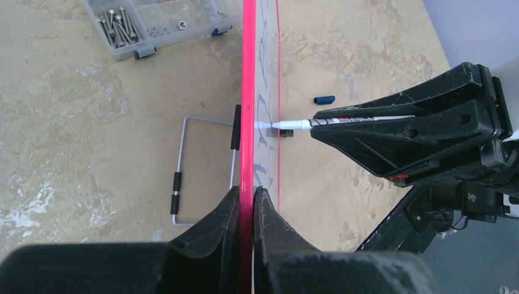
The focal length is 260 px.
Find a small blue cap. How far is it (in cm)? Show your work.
Pixel: (324, 98)
Endpoints: (313, 101), (335, 99)
Apparent size = √((335 - 313)² + (101 - 99)²) = 22 px
Actual size ≈ 4.2 cm
Distance = focal length × actual size / apparent size = 260 × 4.2 / 22 = 49.6 cm
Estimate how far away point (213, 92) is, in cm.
39.7
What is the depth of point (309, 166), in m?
0.463
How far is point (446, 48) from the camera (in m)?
0.675
